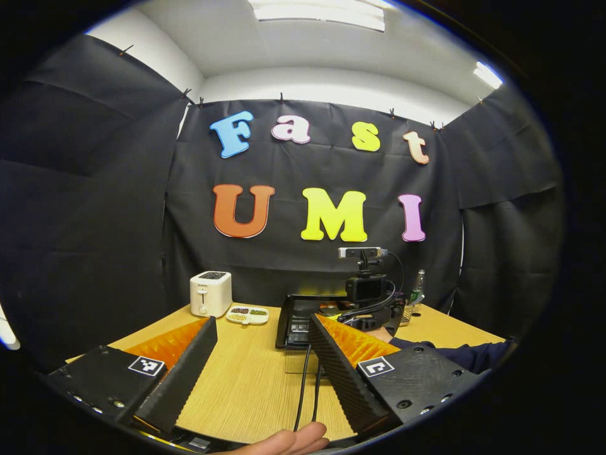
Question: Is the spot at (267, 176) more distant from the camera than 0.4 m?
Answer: yes

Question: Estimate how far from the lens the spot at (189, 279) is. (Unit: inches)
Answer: Approximately 32.8 in.

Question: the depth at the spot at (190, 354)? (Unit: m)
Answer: Close to 0.074 m.

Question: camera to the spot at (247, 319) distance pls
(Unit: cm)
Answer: Depth: 56.8 cm.

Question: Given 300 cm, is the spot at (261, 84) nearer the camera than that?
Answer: yes

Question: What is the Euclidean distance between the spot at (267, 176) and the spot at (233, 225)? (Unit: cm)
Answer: It comes to 32.4 cm.

